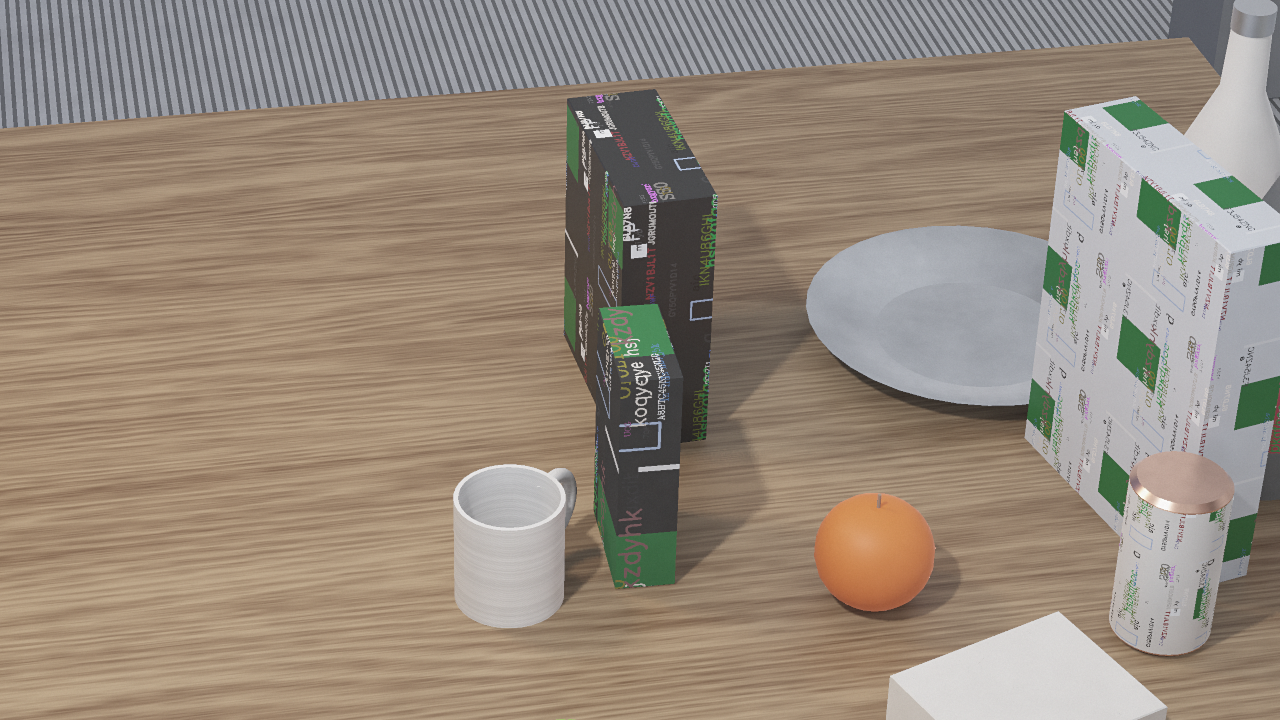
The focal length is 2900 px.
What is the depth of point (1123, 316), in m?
1.920
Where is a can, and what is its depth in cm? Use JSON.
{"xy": [1171, 553], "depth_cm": 182.9}
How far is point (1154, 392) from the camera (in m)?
1.904
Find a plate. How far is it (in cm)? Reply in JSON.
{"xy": [936, 311], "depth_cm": 221.4}
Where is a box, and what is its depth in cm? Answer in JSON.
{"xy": [639, 234], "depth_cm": 195.9}
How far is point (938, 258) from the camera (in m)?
2.263
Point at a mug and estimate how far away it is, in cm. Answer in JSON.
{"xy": [511, 543], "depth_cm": 184.8}
